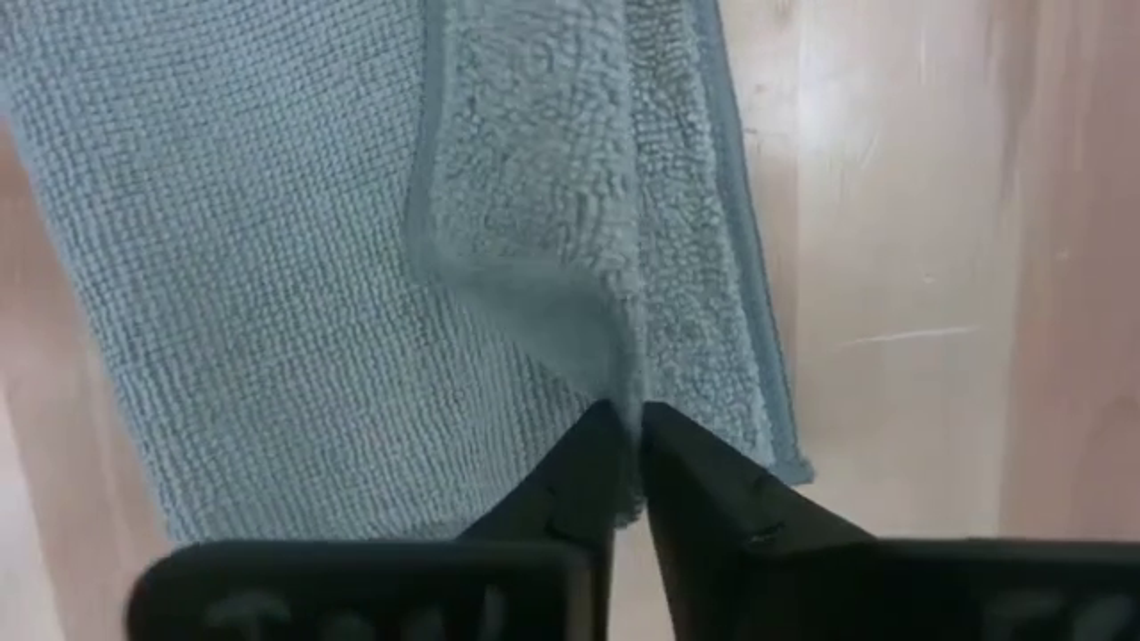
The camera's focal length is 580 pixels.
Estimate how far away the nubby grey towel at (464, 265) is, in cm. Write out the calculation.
True size ≈ 13.9 cm
Endpoints: (69, 271), (761, 261)
Apparent size = √((761 - 69)² + (271 - 261)²) = 692 px
Distance = focal length · true size / apparent size = 580 · 13.9 / 692 = 11.7 cm
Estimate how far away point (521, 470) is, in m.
0.120
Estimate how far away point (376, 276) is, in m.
0.117
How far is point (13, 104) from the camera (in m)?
0.111
